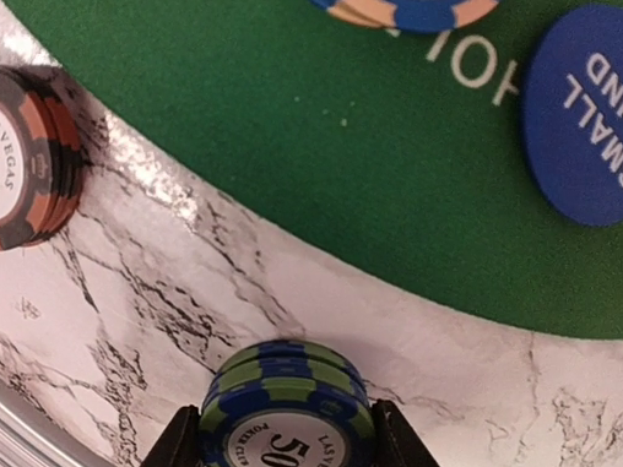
* **estimated depth of the point at (x=498, y=128):** 78 mm
* **depth reading for the point at (x=450, y=151):** 79 mm
* **camera-to-point at (x=187, y=41) distance:** 70 mm
* **lens-to-point at (x=513, y=9) distance:** 69 mm
* **sensor-to-point at (x=263, y=82) distance:** 74 mm
